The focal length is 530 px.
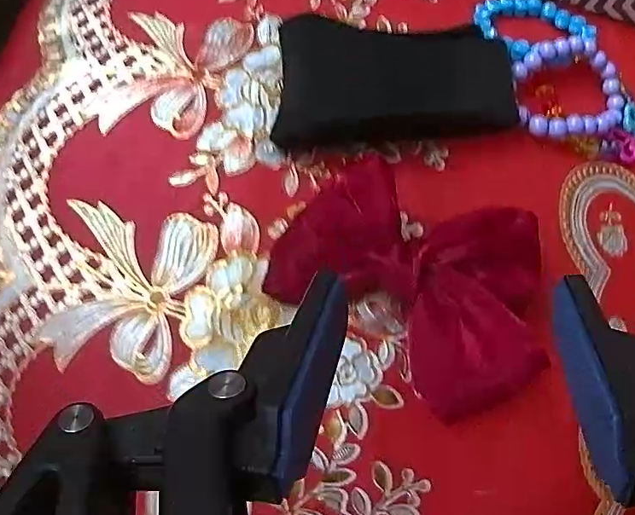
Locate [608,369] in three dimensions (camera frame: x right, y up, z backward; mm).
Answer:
(48, -21, -79)

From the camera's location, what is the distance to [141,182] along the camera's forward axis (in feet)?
0.707

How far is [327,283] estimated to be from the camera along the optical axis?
112 millimetres

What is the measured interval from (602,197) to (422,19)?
5.12 inches

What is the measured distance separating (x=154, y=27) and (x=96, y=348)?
15.4cm

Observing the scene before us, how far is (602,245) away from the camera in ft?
0.703

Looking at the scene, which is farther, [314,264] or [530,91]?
[530,91]

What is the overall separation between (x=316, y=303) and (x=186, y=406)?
3.6 cm

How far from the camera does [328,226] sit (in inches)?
7.65

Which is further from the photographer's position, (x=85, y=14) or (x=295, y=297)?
(x=85, y=14)

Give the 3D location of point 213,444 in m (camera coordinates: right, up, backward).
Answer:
(-0.016, -0.027, -0.073)

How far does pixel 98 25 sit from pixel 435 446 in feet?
0.821

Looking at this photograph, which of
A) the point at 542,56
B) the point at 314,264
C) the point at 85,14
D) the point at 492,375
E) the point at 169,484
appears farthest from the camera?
the point at 85,14

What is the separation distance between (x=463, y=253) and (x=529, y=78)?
11.5 cm

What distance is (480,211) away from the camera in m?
0.191

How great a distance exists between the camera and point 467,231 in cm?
18.7

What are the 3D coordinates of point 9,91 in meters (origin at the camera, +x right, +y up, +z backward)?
(-0.162, 0.072, -0.226)

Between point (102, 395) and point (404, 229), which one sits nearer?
point (102, 395)

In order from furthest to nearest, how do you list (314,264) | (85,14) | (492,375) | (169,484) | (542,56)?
1. (85,14)
2. (542,56)
3. (314,264)
4. (492,375)
5. (169,484)

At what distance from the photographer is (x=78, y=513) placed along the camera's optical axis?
0.064m

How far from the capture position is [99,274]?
0.204 metres

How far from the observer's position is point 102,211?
21.1 centimetres

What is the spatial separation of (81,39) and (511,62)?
217mm
